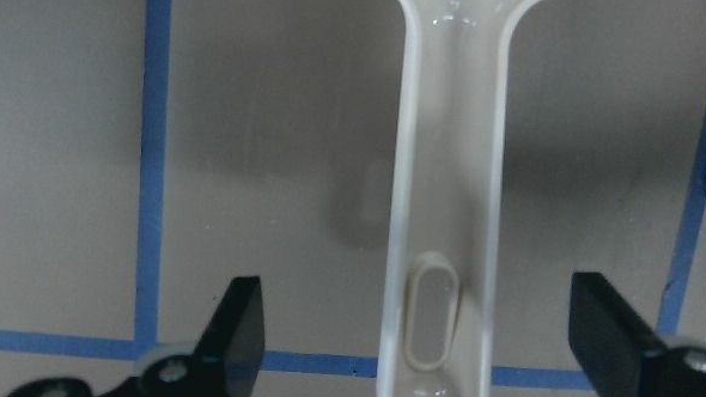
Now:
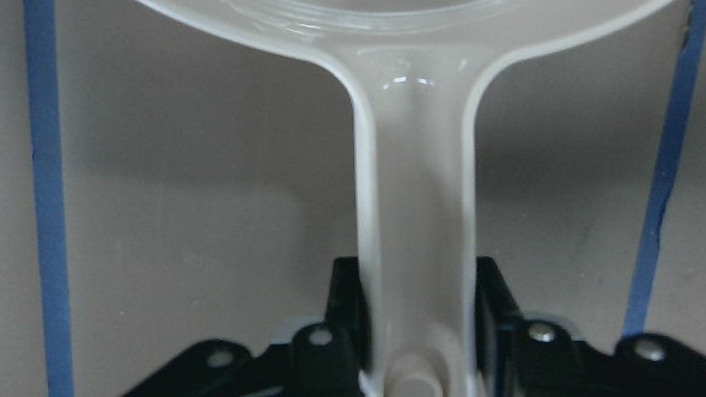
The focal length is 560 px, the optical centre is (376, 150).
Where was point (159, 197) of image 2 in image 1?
[248, 122]
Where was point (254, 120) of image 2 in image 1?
[335, 54]
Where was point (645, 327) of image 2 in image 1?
[690, 276]
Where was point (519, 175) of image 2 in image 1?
[574, 119]
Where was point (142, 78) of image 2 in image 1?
[241, 12]
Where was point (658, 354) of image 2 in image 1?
on the gripper
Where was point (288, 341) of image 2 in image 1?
on the gripper
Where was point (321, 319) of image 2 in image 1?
on the gripper
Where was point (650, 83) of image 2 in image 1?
[700, 37]
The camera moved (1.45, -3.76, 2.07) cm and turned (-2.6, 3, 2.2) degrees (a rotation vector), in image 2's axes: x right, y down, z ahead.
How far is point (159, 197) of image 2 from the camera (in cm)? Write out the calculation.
In image 1: (248, 122)
Lens distortion: small
With the camera's turn undone = (248, 122) rotated by (2.6, -3, -2.2) degrees = (215, 101)
Parallax in y = 101 − 197 = -96 px
Pixels from centre = 101 − 150 = -49 px
Depth = (focal length × move down − pixels from centre × move ahead) ÷ parallax = (560 × (-3.76) − (-49) × 2.07) ÷ (-96) = (-2105.6 − (-101.43)) ÷ (-96) = -2004.17 ÷ (-96) = 20.9 cm
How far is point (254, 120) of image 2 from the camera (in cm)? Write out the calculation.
In image 1: (335, 54)
Lens distortion: small
With the camera's turn undone = (335, 54) rotated by (2.6, -3, -2.2) degrees = (301, 29)
Parallax in y = 29 − 120 = -91 px
Pixels from centre = 29 − 150 = -121 px
Depth = (focal length × move down − pixels from centre × move ahead) ÷ parallax = (560 × (-3.76) − (-121) × 2.07) ÷ (-91) = (-2105.6 − (-250.47)) ÷ (-91) = -1855.13 ÷ (-91) = 20.4 cm
